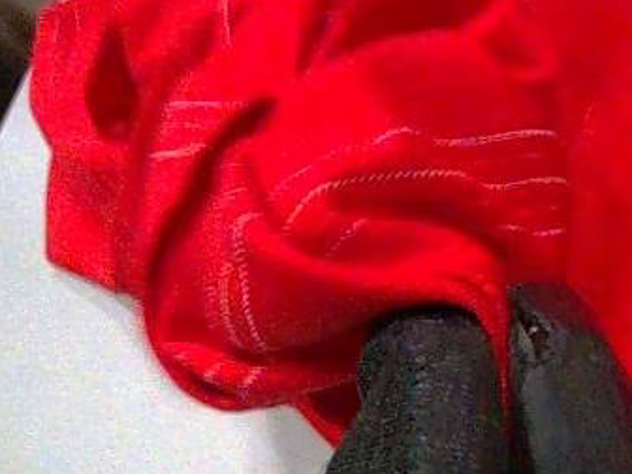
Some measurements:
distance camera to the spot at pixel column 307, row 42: 5.3in
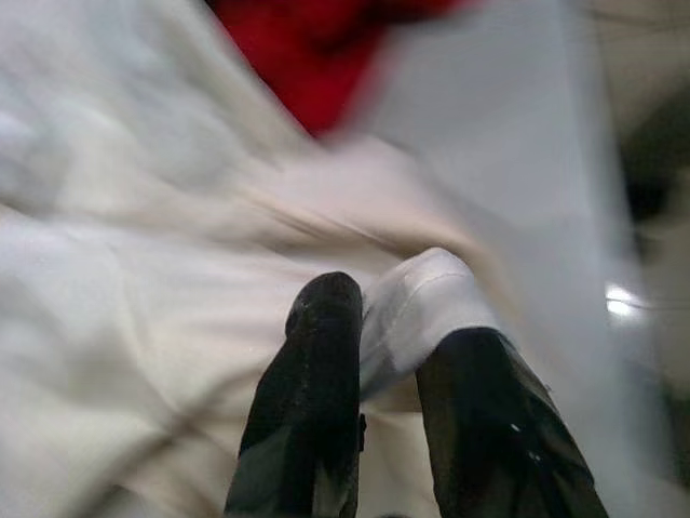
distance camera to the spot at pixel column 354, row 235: 5.9in
